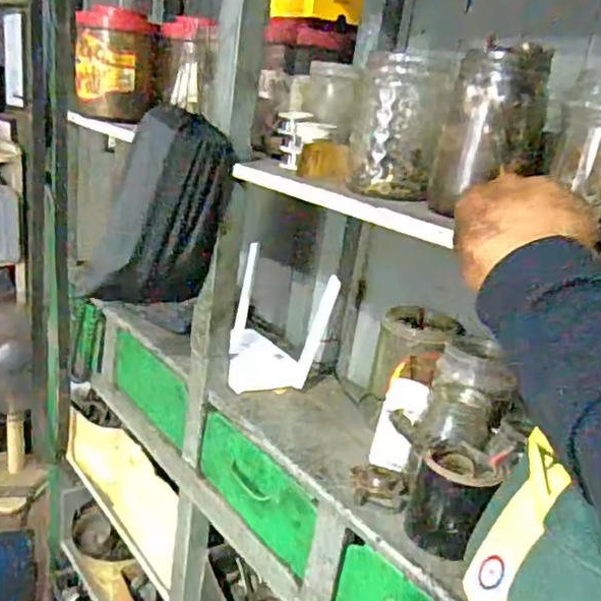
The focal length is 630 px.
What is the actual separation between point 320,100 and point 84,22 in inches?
19.33

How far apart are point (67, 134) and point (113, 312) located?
33.7 centimetres

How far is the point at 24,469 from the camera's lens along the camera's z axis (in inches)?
79.38

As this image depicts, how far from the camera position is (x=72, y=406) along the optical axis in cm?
122.4

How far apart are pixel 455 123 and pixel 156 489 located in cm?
79.6

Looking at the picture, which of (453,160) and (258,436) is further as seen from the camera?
(258,436)

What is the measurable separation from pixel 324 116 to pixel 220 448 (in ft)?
1.505

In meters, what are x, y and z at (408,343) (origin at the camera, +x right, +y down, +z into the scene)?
(0.134, 0.054, 0.794)

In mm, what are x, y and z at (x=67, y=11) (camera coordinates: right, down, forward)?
(-408, -505, 1114)

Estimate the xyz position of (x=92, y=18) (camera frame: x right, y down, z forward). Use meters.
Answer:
(-0.340, -0.458, 1.035)

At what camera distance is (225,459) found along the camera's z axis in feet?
2.788

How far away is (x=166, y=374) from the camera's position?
0.965 meters

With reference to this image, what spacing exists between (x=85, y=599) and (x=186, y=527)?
51.8 cm

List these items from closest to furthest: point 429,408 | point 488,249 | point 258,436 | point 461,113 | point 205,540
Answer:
point 488,249 → point 461,113 → point 429,408 → point 258,436 → point 205,540

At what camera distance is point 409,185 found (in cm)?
64.8

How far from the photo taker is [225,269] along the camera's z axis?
32.98 inches

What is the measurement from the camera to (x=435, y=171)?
2.012 ft

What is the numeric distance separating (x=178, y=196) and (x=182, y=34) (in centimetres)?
43.2

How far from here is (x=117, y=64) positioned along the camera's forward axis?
3.387ft

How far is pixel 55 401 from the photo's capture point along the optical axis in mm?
1273

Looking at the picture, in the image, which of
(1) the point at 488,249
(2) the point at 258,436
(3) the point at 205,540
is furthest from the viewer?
(3) the point at 205,540

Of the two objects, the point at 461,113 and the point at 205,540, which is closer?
the point at 461,113
